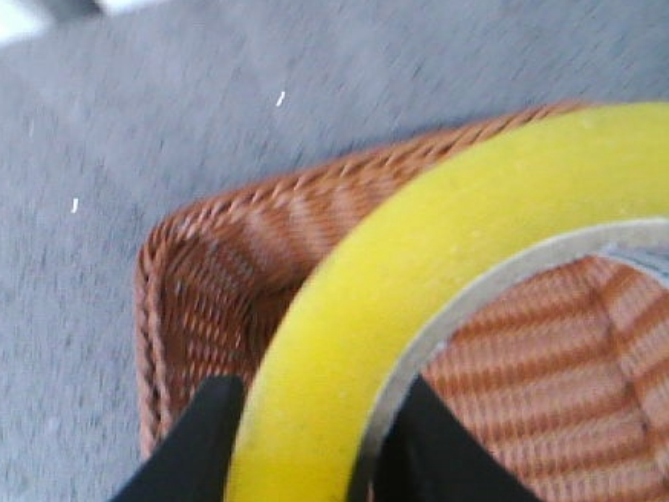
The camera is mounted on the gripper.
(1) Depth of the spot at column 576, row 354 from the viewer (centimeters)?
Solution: 35.8 cm.
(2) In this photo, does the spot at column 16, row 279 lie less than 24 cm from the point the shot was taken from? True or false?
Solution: False.
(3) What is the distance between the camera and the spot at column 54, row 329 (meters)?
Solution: 0.440 m.
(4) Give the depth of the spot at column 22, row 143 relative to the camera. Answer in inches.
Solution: 19.7 in.
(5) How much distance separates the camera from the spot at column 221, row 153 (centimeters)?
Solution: 46.0 cm.
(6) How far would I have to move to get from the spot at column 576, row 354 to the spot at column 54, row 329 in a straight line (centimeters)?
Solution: 28.9 cm.
